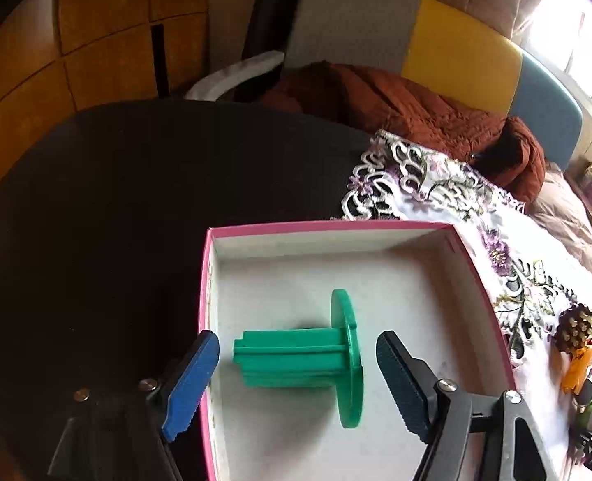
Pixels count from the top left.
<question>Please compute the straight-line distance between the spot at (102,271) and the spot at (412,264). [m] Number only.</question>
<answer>0.246</answer>
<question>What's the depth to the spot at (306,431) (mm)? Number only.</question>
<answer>109</answer>
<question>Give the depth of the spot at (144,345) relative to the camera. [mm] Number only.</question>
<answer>130</answer>
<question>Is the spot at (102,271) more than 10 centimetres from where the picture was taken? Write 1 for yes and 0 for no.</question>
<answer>1</answer>
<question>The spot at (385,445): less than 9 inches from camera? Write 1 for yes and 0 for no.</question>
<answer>1</answer>
